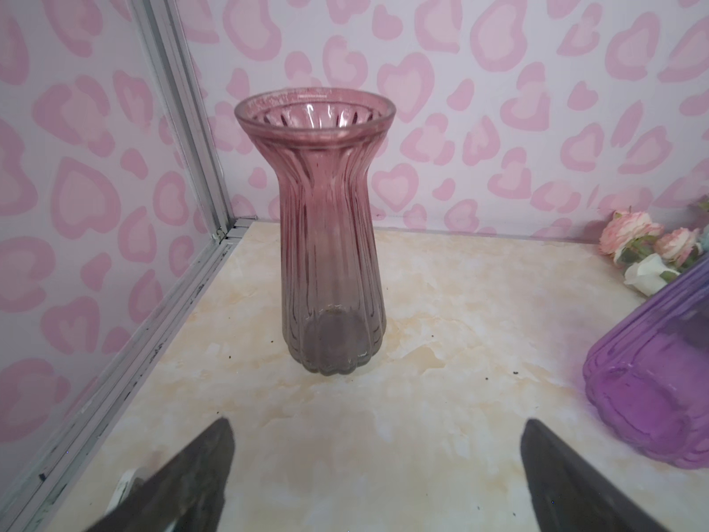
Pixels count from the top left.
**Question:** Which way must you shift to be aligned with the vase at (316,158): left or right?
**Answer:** left

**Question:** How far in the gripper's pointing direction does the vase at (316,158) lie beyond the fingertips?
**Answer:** 11.1 cm

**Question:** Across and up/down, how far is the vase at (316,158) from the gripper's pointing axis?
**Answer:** 3.0 cm left; 6.4 cm up

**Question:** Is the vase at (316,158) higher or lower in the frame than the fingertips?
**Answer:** higher

